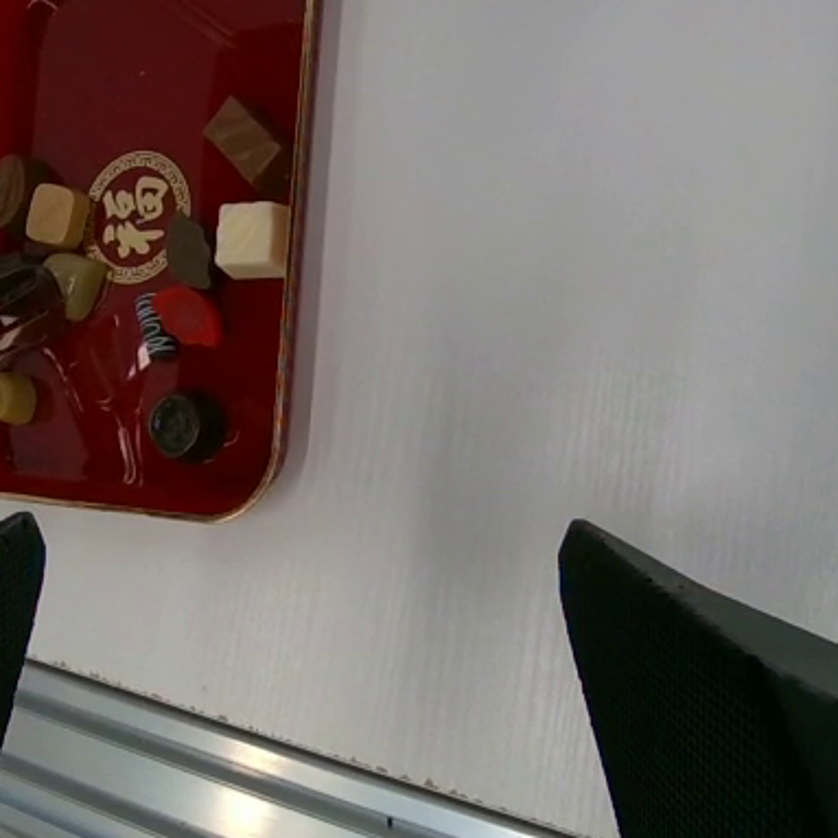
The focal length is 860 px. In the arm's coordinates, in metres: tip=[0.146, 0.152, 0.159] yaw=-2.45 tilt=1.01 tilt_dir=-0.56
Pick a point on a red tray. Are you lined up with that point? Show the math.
Red tray: pixel (119, 27)
Going straight down, the gripper lands at: (512, 520)
Error right in the picture: about -0.165 m
Error up in the picture: about 0.207 m
Picture right, in the arm's axes = (cos(yaw), sin(yaw)) = (cos(-2.45), sin(-2.45)) = (-0.770, -0.638)
Picture up, in the arm's axes = (-sin(yaw), cos(yaw)) = (0.638, -0.770)
Move = error right * picture right + error up * picture up = -0.165 * (-0.770, -0.638) + 0.207 * (0.638, -0.770) = (0.259, -0.054) m
Target = tip + move = (0.146, 0.152) + (0.259, -0.054) = (0.405, 0.098) m
Length of the move = sqrt(0.259^2 + (-0.054)^2) = 0.265 m
Lined up (within 0.02 m)? 0.265 >= 0.02, so no
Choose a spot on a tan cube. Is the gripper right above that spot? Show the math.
Tan cube: pixel (60, 211)
Going straight down, the gripper lands at: (512, 520)
Error right in the picture: about -0.184 m
Error up in the picture: about 0.125 m
Picture right, in the arm's axes = (cos(yaw), sin(yaw)) = (cos(-2.45), sin(-2.45)) = (-0.770, -0.638)
Picture up, in the arm's axes = (-sin(yaw), cos(yaw)) = (0.638, -0.770)
Move = error right * picture right + error up * picture up = -0.184 * (-0.770, -0.638) + 0.125 * (0.638, -0.770) = (0.221, 0.021) m
Target = tip + move = (0.146, 0.152) + (0.221, 0.021) = (0.367, 0.173) m
Length of the move = sqrt(0.221^2 + 0.021^2) = 0.222 m
Lined up (within 0.02 m)? 0.222 >= 0.02, so no
